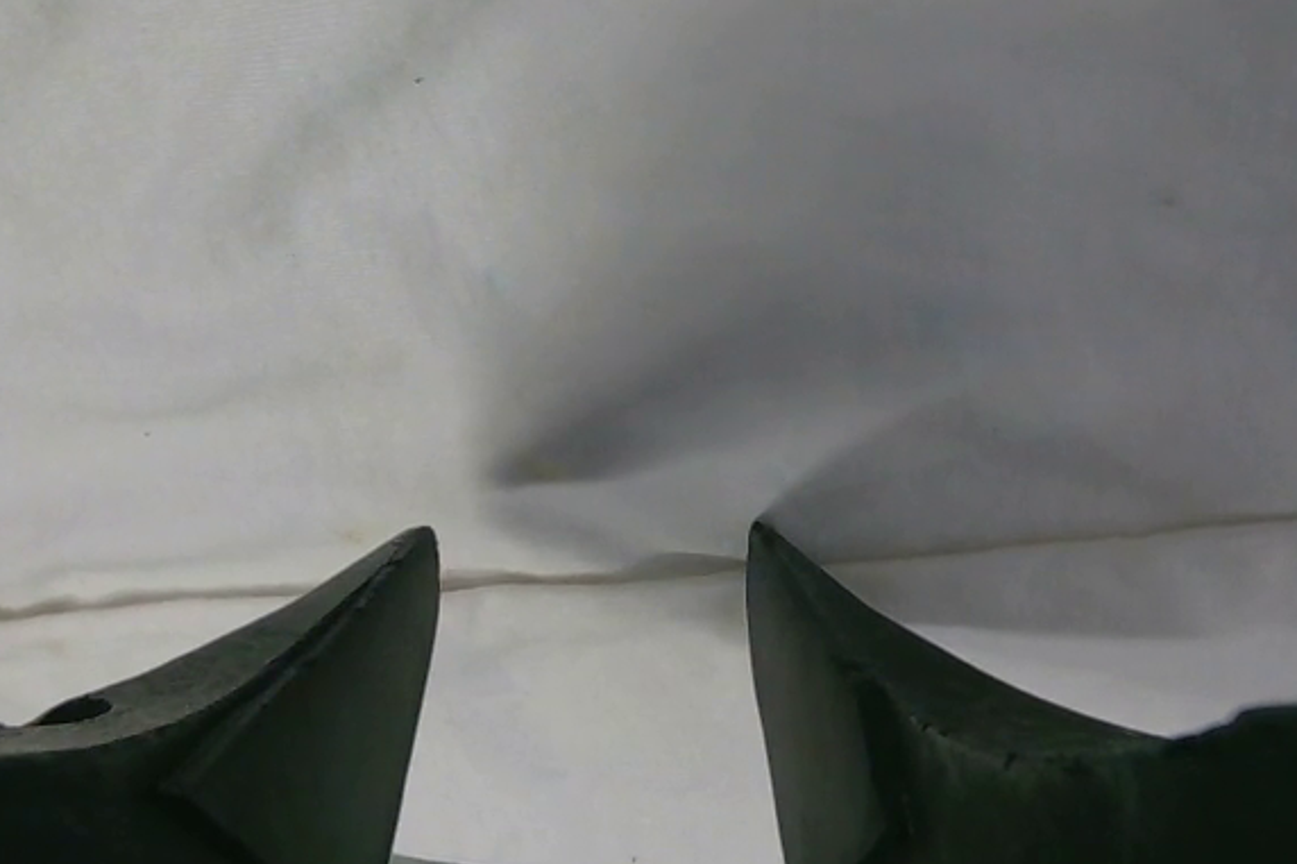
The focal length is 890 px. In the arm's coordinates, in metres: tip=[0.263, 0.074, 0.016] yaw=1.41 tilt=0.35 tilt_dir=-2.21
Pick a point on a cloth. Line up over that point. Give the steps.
Cloth: at (581, 239)
Spot straight below the gripper: (607, 513)
Gap right in the image ≈ -0.003 m
Gap up in the image ≈ 0.053 m
Image right, in the arm's axes = (cos(yaw), sin(yaw)) = (cos(1.41), sin(1.41)) = (0.160, 0.987)
Image up, in the arm's axes = (-sin(yaw), cos(yaw)) = (-0.987, 0.160)
Move = gap right * image right + gap up * image up = -0.003 * (0.160, 0.987) + 0.053 * (-0.987, 0.160) = (-0.053, 0.006) m
Target = tip + move = (0.263, 0.074) + (-0.053, 0.006) = (0.210, 0.080) m
Length of the move = sqrt((-0.053)^2 + 0.006^2) = 0.053 m
Lined up to begin with (within 0.02 m)? 0.053 >= 0.02, so no
